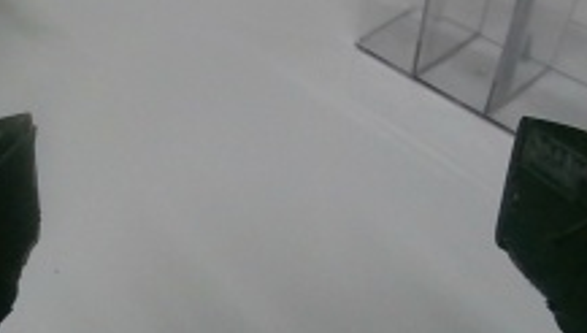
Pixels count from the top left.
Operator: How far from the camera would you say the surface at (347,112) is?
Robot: 0.295 metres.
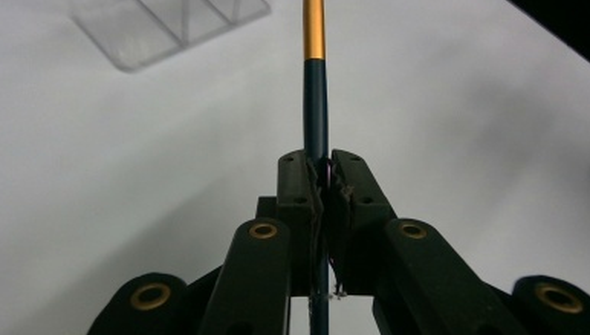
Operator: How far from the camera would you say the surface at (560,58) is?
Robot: 0.350 metres.
